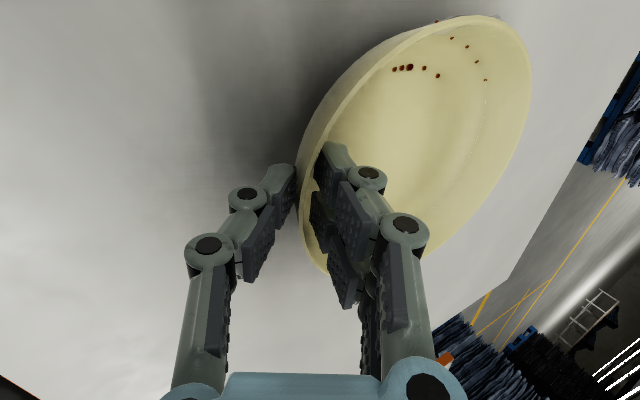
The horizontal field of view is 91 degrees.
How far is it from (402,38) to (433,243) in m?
0.144

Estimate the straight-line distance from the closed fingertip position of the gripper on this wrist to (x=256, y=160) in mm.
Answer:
28

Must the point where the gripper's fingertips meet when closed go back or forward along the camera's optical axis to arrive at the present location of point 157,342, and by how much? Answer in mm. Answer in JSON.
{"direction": "forward", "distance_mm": 38}

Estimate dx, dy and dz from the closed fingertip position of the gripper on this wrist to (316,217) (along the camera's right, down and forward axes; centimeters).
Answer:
(0.5, 1.2, 0.4)

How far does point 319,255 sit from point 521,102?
141mm

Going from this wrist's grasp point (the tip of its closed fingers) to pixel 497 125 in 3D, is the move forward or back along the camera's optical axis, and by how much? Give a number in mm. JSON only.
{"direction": "forward", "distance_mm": 49}

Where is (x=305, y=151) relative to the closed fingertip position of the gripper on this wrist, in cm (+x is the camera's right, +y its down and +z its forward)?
(0.1, -1.6, -1.3)

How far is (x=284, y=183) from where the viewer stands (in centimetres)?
13.3

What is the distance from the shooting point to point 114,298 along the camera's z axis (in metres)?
0.152

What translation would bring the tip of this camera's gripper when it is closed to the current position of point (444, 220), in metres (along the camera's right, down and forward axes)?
(0.095, 0.019, 0.078)

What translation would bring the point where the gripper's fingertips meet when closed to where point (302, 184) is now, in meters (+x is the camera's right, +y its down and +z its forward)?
(0.000, -0.002, -0.017)

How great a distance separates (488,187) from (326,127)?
14.6 cm

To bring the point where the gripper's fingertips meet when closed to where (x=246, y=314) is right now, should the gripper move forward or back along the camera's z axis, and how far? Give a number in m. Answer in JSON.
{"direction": "forward", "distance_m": 0.068}

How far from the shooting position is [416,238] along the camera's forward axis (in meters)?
0.090

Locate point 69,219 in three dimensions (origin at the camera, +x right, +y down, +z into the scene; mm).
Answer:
(-97, 8, 122)

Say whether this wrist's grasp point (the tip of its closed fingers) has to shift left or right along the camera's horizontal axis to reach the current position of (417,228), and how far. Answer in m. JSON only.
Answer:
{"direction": "right", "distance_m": 0.036}

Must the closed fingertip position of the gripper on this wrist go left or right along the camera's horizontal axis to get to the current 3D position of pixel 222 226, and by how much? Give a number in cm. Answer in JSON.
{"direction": "left", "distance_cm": 2.8}

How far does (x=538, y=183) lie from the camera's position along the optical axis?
368mm

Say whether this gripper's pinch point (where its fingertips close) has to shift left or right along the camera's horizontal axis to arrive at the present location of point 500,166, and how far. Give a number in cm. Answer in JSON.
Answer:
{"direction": "right", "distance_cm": 12.4}

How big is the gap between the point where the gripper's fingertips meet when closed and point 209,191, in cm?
4.5
